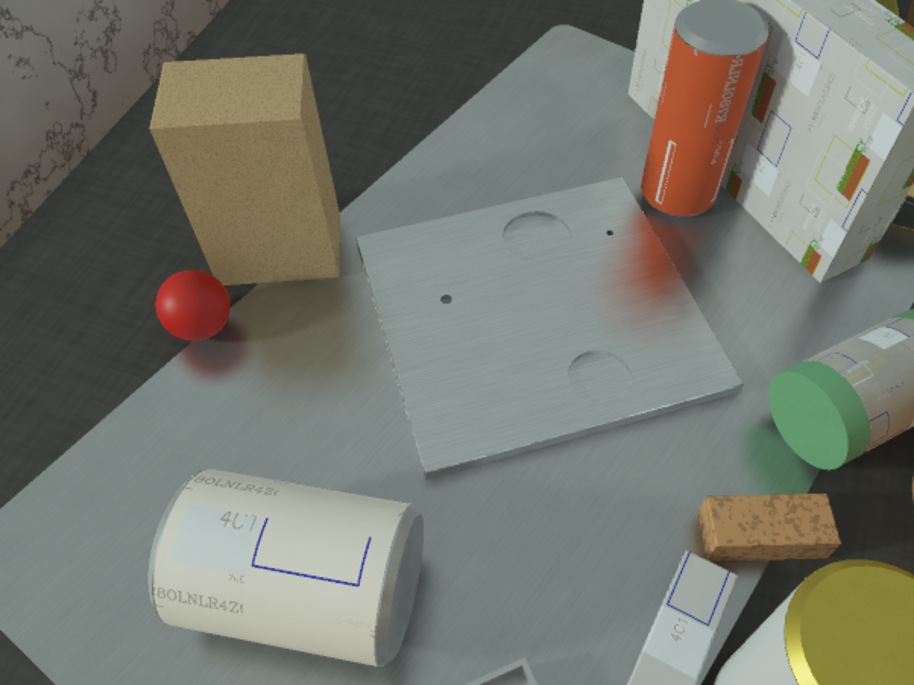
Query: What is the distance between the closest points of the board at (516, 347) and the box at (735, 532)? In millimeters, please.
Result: 62
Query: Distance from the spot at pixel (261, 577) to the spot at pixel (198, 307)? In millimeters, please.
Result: 191
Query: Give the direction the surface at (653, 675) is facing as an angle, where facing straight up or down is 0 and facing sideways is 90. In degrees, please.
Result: 0
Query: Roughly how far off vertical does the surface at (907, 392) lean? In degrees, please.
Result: 51
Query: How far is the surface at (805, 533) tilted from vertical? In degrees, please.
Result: 89
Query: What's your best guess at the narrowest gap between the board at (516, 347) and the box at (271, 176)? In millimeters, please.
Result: 12
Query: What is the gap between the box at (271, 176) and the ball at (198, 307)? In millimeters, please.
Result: 11
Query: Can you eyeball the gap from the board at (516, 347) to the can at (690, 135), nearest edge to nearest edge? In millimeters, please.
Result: 8
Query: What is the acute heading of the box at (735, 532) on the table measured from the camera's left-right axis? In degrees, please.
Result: 0
